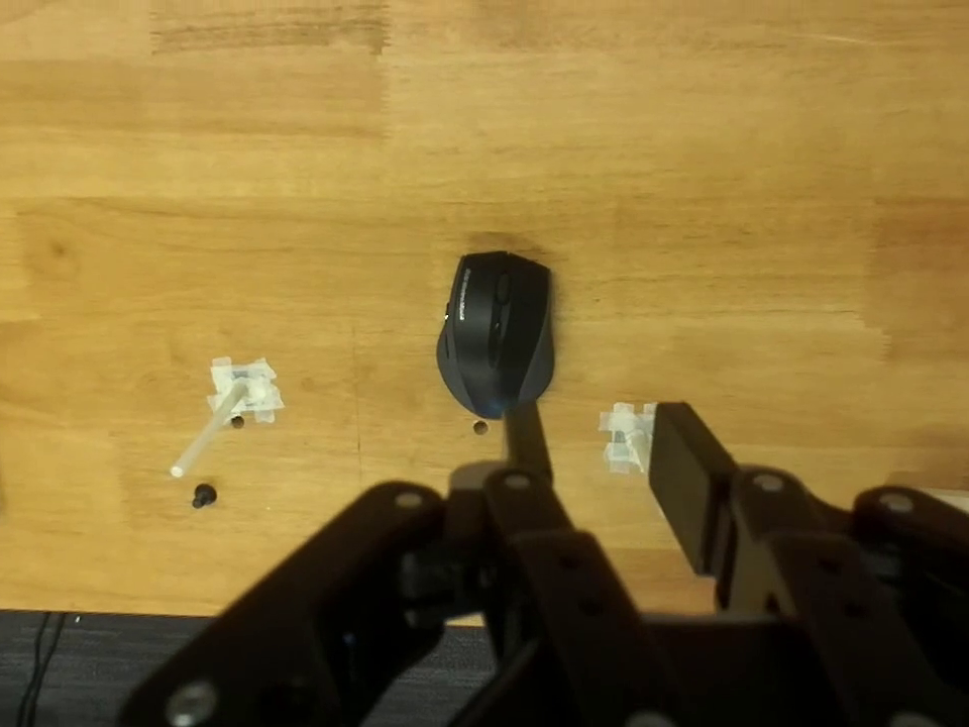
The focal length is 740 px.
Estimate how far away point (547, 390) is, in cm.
46.9
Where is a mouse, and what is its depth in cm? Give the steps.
Position in the image: (498, 329)
Endpoints: (495, 251), (495, 418)
Span in pixels = 418 - 251 = 167 px
Physical span ~ 10.1 cm
Distance = focal length * physical span / span in pixels = 740 * 10.1 / 167 = 44.8 cm
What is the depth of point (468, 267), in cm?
42.6
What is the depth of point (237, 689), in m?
0.082
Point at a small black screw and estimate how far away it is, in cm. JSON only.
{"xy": [206, 496], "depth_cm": 50.5}
